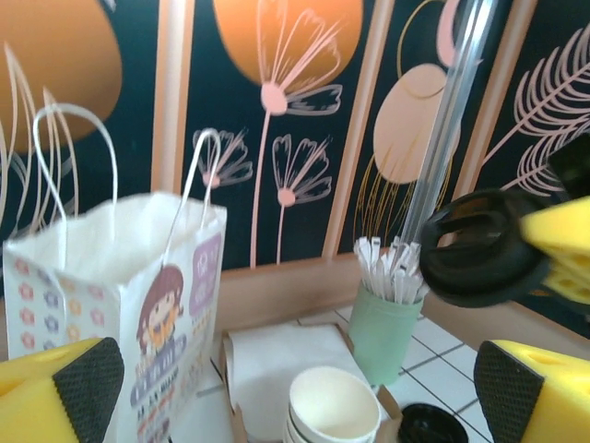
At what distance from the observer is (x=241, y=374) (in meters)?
0.501

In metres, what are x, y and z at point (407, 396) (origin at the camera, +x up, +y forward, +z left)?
(-0.279, 0.585, -0.185)

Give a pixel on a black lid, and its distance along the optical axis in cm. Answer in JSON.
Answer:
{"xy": [479, 249], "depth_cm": 21.9}

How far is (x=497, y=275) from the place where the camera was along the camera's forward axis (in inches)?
8.01

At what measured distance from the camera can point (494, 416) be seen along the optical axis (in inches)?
3.41

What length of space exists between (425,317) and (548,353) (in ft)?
2.648

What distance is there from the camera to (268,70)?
1.801ft

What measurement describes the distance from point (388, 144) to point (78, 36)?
564 millimetres

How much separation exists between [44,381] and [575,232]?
9.01 inches

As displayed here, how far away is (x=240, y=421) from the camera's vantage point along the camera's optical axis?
434 mm

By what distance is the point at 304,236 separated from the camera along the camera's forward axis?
71.7 centimetres

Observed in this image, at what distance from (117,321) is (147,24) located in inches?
14.21

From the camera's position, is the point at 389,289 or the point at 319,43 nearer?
the point at 389,289

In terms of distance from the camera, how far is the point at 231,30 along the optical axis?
0.499 metres

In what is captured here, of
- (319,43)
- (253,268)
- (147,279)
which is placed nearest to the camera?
(147,279)

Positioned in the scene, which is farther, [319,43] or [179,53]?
[319,43]

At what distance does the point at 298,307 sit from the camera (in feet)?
2.548

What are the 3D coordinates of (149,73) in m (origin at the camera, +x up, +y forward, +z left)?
(0.191, 0.461, 0.183)

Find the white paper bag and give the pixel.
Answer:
(111, 277)
